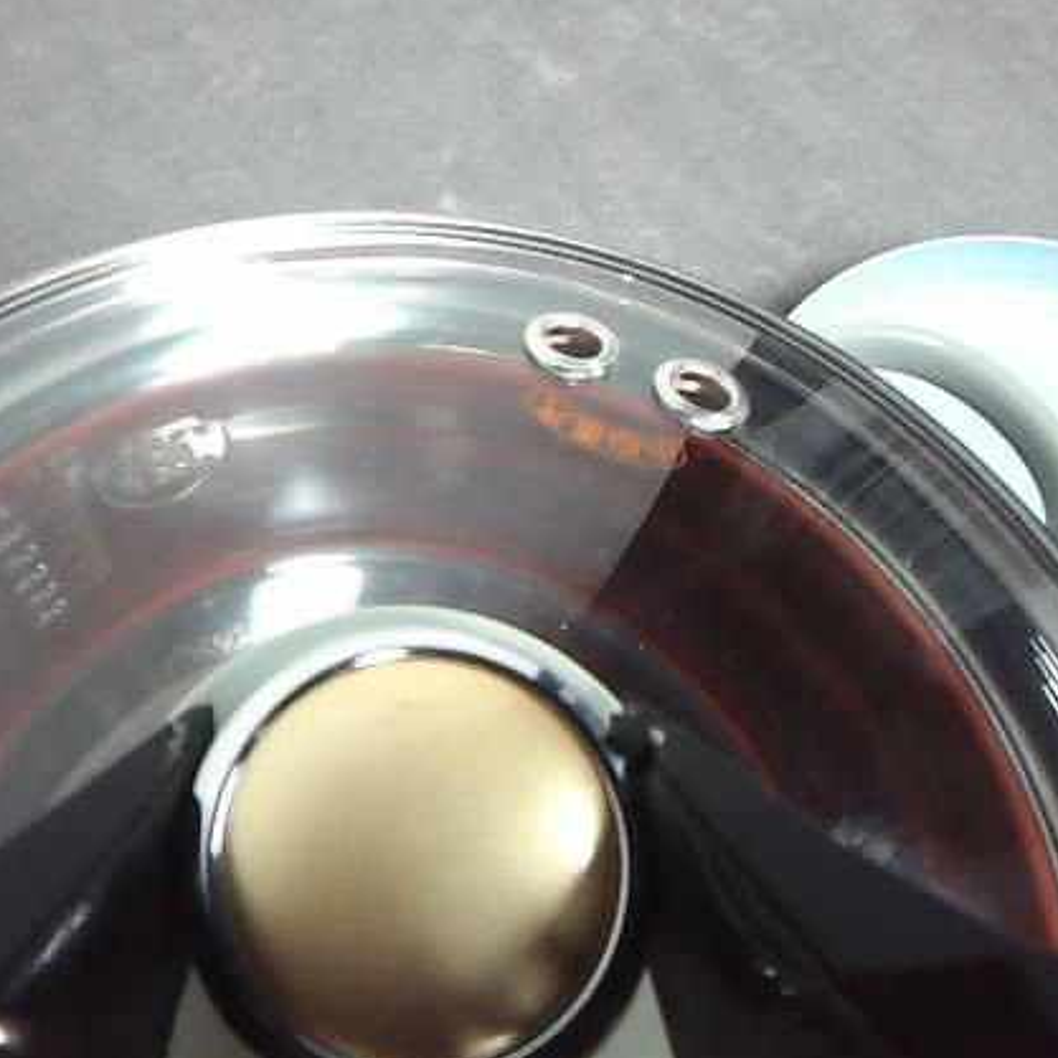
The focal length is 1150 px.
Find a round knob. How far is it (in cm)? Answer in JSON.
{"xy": [422, 861], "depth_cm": 11.7}
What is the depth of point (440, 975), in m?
0.112
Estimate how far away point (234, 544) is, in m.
0.207
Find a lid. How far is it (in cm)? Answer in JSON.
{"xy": [123, 506], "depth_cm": 20.1}
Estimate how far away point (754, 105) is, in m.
0.429
